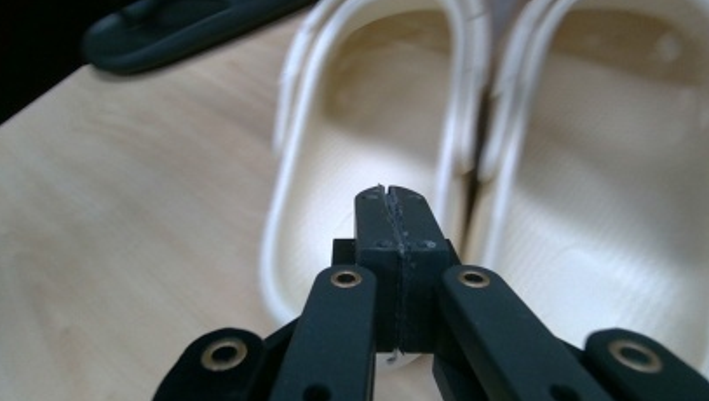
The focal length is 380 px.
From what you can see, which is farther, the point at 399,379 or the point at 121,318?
the point at 121,318

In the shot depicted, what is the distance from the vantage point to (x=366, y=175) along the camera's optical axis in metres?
0.23

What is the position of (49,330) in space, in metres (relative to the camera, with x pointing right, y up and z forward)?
(-0.187, -0.080, 0.232)

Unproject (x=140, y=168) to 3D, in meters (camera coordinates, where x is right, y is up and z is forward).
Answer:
(-0.167, 0.025, 0.294)

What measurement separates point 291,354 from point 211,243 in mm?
206

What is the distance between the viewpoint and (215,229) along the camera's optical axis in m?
0.25

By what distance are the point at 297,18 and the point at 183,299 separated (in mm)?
277

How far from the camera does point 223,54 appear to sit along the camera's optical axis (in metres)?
0.36

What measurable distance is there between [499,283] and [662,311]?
0.15 metres

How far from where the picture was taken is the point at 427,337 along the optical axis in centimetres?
8.0

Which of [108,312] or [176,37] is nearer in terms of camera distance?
[108,312]

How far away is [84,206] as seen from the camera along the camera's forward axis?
284mm

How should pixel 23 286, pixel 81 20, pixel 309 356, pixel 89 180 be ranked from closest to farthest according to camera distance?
pixel 309 356
pixel 23 286
pixel 89 180
pixel 81 20

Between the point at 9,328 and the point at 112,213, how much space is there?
0.09 meters

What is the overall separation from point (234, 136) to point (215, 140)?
0.62 inches

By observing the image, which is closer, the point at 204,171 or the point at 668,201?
the point at 668,201

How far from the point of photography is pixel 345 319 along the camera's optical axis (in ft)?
0.20

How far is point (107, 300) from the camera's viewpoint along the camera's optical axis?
0.23 meters

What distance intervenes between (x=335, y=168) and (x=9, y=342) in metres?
0.23

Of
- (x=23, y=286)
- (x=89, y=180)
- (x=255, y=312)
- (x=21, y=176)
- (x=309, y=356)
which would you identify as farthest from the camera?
(x=21, y=176)

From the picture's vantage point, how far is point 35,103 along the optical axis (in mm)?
378

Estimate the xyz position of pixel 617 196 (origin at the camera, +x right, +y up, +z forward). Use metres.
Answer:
(0.136, 0.002, 0.194)

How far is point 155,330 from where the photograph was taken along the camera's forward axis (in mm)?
217
